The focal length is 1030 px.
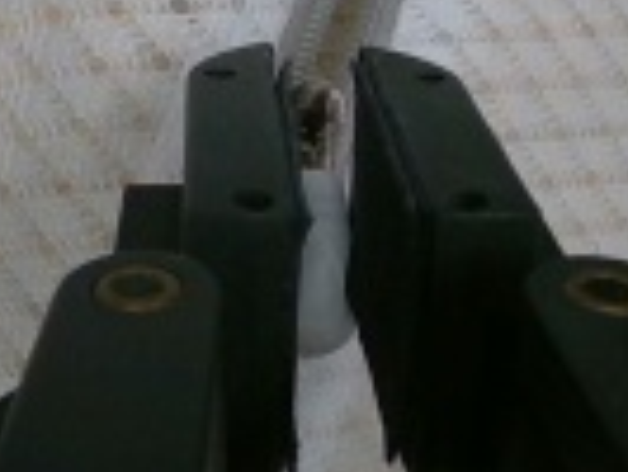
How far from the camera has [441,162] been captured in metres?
0.087

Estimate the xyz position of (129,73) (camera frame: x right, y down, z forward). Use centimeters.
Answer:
(-2.4, -2.1, 13.0)

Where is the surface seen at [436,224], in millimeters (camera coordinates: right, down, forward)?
(9, -1, 79)

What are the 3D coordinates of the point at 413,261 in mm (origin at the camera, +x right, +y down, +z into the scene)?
(8, 2, 81)

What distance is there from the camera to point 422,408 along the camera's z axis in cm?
8.4

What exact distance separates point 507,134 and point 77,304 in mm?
87

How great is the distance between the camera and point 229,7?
0.134 m

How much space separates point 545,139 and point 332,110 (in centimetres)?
4.0

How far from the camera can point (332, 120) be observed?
4.71 inches

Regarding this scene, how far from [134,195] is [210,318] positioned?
2.5 centimetres

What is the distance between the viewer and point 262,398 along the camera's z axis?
0.270 ft

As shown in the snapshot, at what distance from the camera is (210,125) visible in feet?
0.306

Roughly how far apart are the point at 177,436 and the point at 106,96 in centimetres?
7.7

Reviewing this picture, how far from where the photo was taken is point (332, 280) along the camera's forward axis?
0.345ft

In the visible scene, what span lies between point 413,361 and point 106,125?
0.205ft

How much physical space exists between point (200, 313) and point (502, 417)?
0.087ft

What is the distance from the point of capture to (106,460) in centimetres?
5.9

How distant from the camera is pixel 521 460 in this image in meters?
0.080
